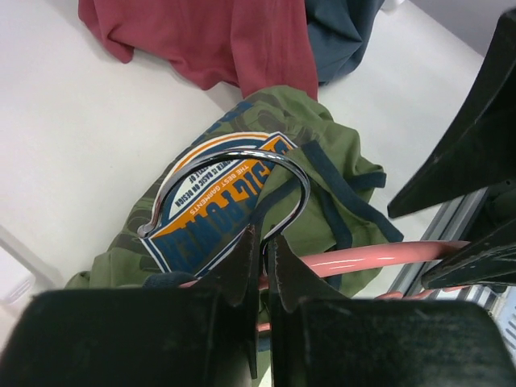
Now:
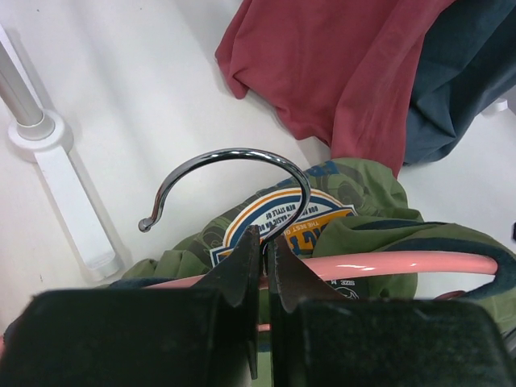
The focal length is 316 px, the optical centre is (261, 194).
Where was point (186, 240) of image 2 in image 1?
[116, 237]
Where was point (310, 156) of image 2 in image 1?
[223, 104]
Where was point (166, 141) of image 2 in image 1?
[56, 134]
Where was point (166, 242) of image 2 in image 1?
[94, 246]
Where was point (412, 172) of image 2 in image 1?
[331, 90]
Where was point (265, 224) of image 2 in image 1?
[192, 189]
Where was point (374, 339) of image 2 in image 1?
on the gripper
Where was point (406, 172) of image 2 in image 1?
[325, 92]
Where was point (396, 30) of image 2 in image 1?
out of view
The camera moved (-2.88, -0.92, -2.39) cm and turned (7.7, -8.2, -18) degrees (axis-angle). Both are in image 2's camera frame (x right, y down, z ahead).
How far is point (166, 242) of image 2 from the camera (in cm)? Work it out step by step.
Match in image 1: (94, 246)
Lens distortion: small
With the camera's turn undone = (94, 246) rotated by (-7.7, 8.2, 18) degrees = (131, 240)
Shift in x = 131 − 166 = -35 px
Pixels from centre = 131 − 261 = -130 px
Depth = (focal length × move right − pixels from centre × move ahead) / shift = (316 × (-2.88) − (-130) × (-2.39)) / (-35) = (-910.08 − 310.7) / (-35) = -1220.78 / (-35) = 34.9 cm
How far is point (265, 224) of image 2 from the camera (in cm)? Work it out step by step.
Match in image 1: (192, 189)
Lens distortion: small
With the camera's turn undone = (192, 189) rotated by (-7.7, 8.2, 18) degrees = (236, 217)
Shift in x = 236 − 265 = -29 px
Pixels from centre = 236 − 261 = -25 px
Depth = (focal length × move right − pixels from centre × move ahead) / shift = (316 × (-2.88) − (-25) × (-2.39)) / (-29) = (-910.08 − 59.75) / (-29) = -969.83 / (-29) = 33.4 cm
